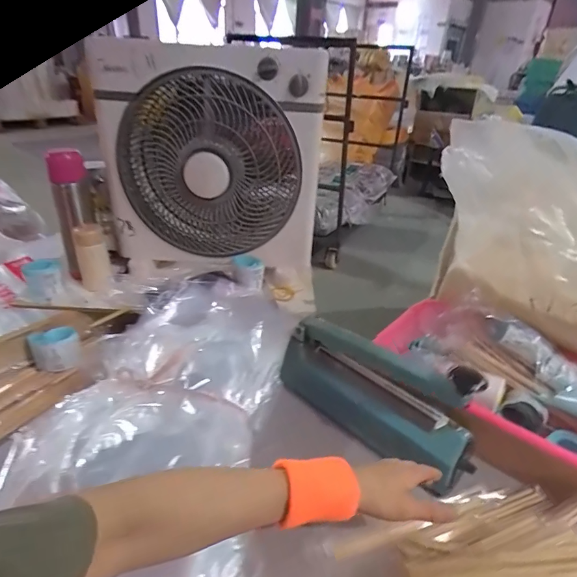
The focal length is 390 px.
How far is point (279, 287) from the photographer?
0.790m

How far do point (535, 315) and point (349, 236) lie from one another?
59.34 inches

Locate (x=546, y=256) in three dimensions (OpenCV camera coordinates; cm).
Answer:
(38.8, -4.8, 59.3)

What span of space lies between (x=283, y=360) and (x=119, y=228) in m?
0.420

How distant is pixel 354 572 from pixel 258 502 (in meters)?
0.173

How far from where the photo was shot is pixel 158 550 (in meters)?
0.318

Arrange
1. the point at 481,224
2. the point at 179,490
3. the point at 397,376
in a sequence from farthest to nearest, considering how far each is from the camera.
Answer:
the point at 481,224 > the point at 397,376 > the point at 179,490

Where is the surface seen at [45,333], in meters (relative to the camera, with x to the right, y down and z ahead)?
(-0.392, 0.072, 0.636)

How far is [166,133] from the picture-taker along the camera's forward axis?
66.3 cm

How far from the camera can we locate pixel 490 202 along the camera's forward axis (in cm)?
66.6

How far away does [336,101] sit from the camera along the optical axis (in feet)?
7.130

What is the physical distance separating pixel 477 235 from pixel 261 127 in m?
0.428

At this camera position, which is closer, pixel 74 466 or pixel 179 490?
pixel 179 490

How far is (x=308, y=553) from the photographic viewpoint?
44.2cm

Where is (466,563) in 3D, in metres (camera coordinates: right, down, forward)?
(0.177, 0.274, 0.392)

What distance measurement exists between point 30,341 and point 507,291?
0.793 metres

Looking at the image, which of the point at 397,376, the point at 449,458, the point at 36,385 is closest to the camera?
the point at 449,458

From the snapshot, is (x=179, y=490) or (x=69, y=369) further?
(x=69, y=369)

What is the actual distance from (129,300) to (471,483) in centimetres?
59.0

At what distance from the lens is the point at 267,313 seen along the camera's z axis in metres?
0.677

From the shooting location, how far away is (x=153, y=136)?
2.281ft

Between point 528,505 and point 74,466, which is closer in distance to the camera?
point 74,466

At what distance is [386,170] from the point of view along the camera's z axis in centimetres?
272.1
